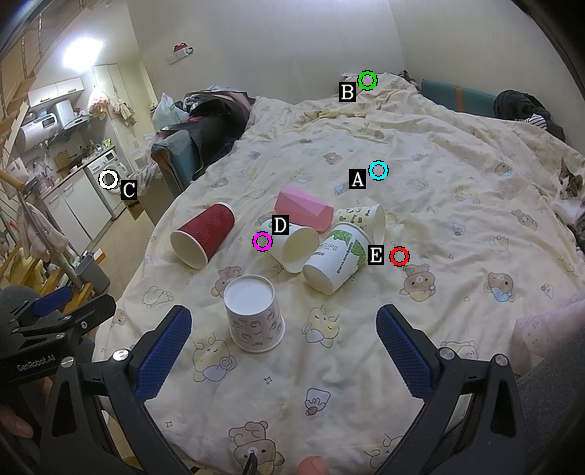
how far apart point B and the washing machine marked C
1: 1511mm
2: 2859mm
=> 2
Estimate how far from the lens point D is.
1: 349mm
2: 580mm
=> 1
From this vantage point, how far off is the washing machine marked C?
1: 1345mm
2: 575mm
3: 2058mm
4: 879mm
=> 3
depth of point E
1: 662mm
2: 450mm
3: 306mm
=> 3
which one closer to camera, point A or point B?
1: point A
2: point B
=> 1
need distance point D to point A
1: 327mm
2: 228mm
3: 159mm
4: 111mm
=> 1
